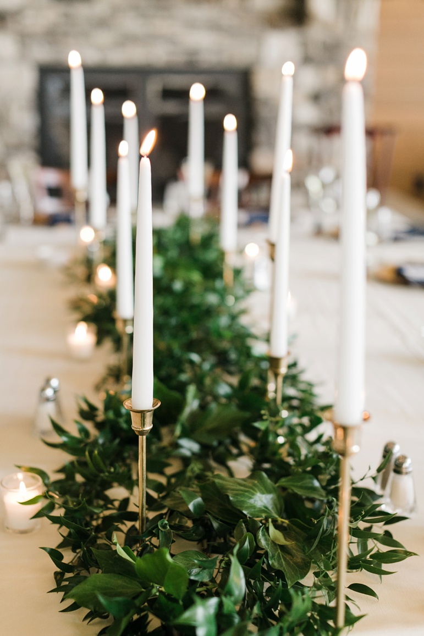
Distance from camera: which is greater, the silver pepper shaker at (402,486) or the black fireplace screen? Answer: the black fireplace screen
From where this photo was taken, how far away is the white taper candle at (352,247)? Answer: 0.78 meters
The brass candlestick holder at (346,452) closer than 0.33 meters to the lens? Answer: no
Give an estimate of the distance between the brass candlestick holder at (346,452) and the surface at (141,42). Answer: 4.29 meters
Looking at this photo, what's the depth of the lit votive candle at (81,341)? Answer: 1.54 meters
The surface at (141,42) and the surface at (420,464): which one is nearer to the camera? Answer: the surface at (420,464)
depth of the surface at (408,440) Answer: 1.26 meters
